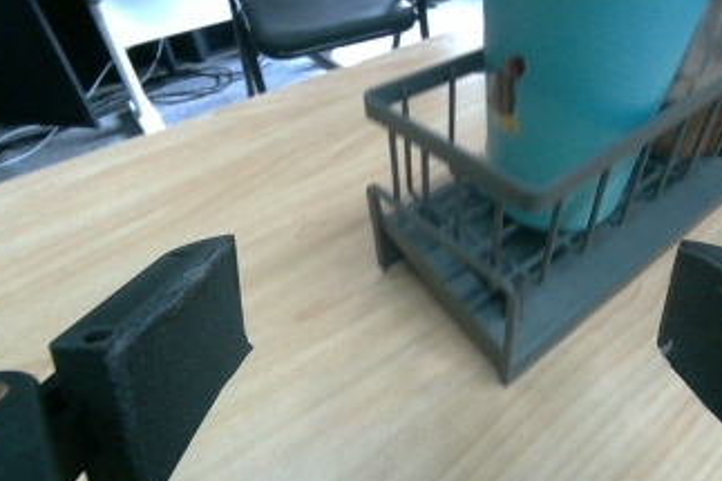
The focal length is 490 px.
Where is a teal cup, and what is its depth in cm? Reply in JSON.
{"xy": [586, 39], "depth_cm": 14.9}
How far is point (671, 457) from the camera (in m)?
0.186
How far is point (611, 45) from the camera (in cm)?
14.9
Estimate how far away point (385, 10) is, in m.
1.083
